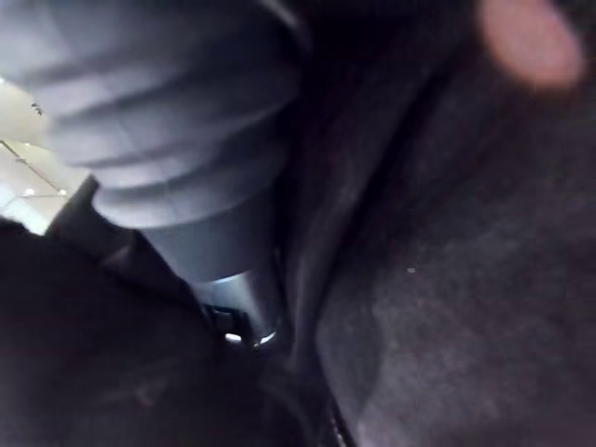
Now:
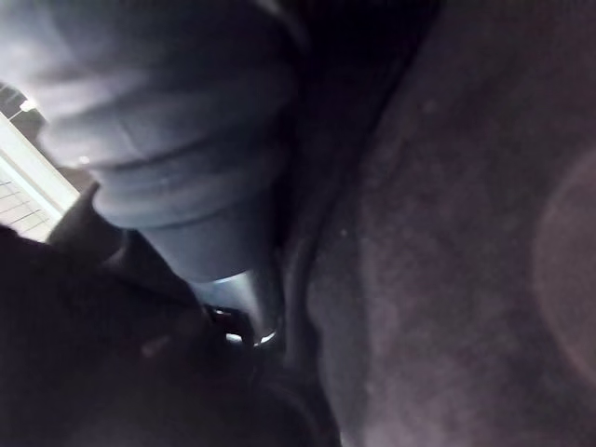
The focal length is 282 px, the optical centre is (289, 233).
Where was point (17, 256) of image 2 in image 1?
on the gripper
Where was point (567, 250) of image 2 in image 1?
out of view
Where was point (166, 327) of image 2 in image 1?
on the gripper
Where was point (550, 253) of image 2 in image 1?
out of view
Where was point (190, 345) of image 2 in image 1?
on the gripper
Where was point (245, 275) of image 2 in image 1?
moved
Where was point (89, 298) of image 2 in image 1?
on the gripper
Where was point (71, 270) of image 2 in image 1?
on the gripper
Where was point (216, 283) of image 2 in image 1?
on the gripper
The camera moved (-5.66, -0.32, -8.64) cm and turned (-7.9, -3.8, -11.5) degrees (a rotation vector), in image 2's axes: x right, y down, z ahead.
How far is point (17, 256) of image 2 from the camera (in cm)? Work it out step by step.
In image 1: it moves with the camera, so can't triangulate
Estimated depth ≈ 5.7 cm
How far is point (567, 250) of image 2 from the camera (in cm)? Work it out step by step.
In image 1: out of view, so can't triangulate
Estimated depth ≈ 4.3 cm
